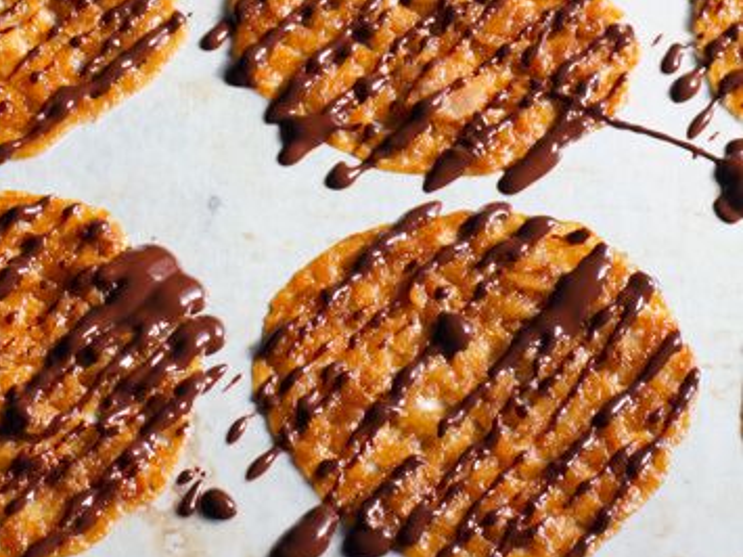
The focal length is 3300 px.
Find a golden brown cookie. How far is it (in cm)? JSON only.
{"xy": [476, 390], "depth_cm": 65.4}
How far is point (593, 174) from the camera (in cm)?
67.6
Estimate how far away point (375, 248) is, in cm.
66.4
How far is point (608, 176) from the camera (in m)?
0.68
